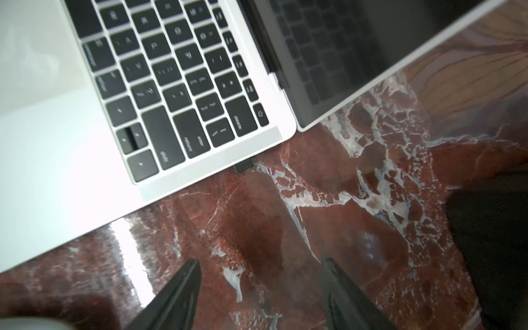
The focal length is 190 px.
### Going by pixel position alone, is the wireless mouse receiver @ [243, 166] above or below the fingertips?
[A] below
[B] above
B

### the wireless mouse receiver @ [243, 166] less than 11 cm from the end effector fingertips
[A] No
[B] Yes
B

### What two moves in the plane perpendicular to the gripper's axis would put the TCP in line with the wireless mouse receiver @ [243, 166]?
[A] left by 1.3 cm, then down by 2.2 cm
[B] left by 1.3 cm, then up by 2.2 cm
B

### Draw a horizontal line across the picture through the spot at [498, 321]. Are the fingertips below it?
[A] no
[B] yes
A

